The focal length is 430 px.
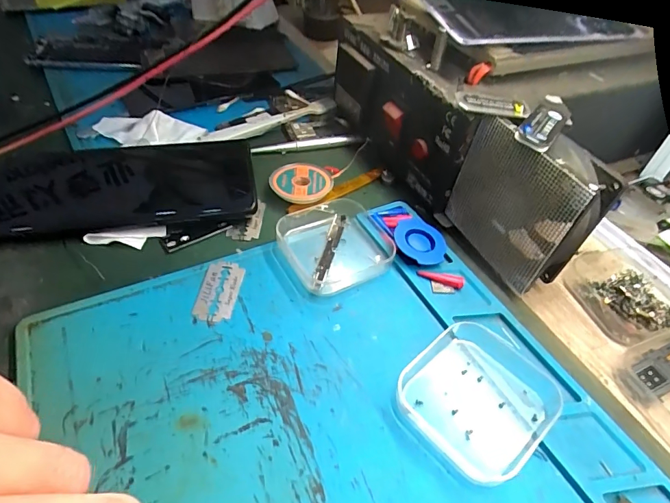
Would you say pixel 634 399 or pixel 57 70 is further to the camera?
pixel 57 70

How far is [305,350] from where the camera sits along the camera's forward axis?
0.746 ft

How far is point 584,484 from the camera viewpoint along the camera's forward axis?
18.9cm

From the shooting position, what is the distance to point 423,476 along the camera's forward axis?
190mm

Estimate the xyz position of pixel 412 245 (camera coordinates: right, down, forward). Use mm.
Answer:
(49, -4, 270)

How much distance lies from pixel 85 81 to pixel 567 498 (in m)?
0.462

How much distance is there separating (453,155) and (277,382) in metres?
0.172

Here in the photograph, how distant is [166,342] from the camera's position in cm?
22.5

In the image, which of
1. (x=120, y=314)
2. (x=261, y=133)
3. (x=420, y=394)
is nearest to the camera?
(x=420, y=394)

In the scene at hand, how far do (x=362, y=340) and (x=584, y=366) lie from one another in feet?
0.416

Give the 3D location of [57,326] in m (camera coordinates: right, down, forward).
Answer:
(-0.146, 0.039, 0.225)

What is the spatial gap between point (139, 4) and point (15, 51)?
136 millimetres

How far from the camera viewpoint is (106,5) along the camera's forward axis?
48.9 cm

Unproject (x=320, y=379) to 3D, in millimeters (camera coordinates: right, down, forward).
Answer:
(-7, 65, 216)

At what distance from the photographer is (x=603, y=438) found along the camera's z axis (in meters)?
0.207

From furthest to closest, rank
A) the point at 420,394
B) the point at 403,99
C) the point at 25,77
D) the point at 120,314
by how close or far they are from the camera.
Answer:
the point at 25,77 → the point at 403,99 → the point at 120,314 → the point at 420,394

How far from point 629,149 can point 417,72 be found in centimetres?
22.5

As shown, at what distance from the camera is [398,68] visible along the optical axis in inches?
11.06

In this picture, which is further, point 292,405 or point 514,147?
point 514,147

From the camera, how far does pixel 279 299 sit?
0.819 feet

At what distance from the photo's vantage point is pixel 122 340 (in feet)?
0.736

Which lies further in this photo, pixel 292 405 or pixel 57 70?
pixel 57 70

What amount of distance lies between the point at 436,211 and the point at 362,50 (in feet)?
0.420
